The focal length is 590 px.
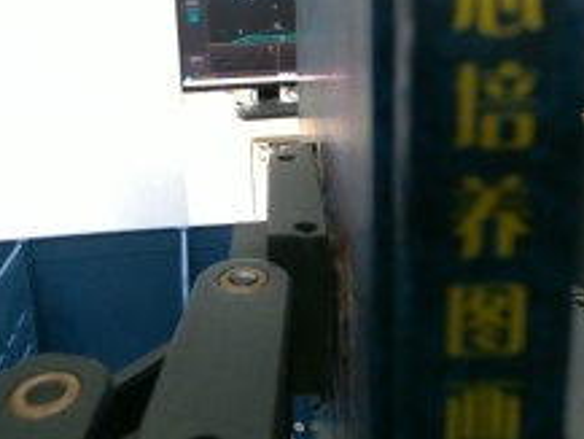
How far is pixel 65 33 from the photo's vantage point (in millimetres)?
1416

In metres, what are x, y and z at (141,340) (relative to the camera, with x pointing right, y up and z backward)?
(-0.084, -0.068, -0.331)

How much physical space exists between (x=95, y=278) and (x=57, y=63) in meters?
1.276

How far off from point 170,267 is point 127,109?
1313 millimetres

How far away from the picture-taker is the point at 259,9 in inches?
66.07

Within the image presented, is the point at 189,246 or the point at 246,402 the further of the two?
the point at 189,246

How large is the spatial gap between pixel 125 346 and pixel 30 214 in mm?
1311

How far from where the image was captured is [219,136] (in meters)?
1.819

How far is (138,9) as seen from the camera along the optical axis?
1481mm

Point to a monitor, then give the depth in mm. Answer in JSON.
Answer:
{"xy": [235, 25], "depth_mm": 1663}

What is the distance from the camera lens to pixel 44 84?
1.427m

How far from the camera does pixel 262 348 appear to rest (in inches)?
2.60

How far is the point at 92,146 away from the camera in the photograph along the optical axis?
5.011 ft

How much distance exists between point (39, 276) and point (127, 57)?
51.41 inches

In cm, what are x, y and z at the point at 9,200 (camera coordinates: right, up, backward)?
(-70.5, 4.8, -147.4)

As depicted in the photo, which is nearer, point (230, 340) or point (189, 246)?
point (230, 340)

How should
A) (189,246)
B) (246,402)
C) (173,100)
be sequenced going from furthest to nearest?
1. (173,100)
2. (189,246)
3. (246,402)

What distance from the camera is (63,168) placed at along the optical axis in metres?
1.509
